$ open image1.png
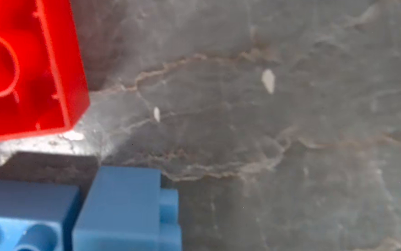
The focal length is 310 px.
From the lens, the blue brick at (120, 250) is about 2.7 inches away.
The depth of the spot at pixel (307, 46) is 3.5 inches.
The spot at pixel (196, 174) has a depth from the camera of 3.8 inches.
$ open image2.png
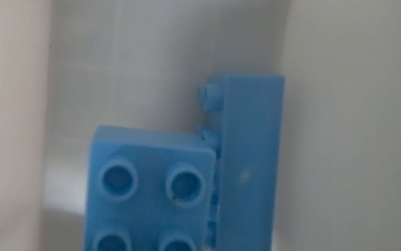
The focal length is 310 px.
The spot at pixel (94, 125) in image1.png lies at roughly 3.5 inches from the camera.
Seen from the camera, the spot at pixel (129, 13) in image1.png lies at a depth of 3.2 inches.
